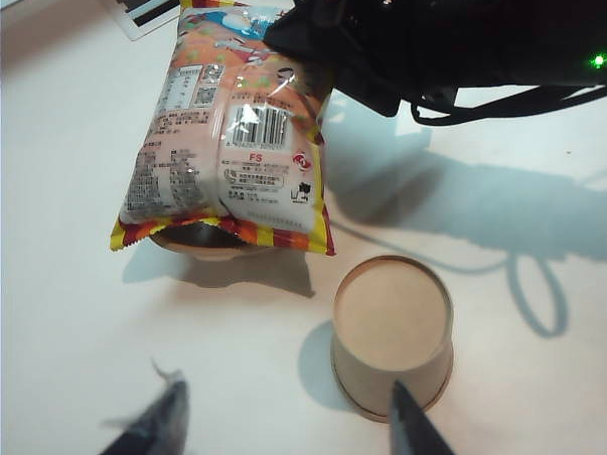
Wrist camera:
Query: How far past the fingertips, in the pointing direction, is the upside-down beige paper cup at pixel (391,329)? Reply in plain English.
Result: Close to 8.5 centimetres.
Query: Gripper pointing at the upside-down beige paper cup at pixel (391,329) with under 3 centimetres of offset from its axis?
Result: no
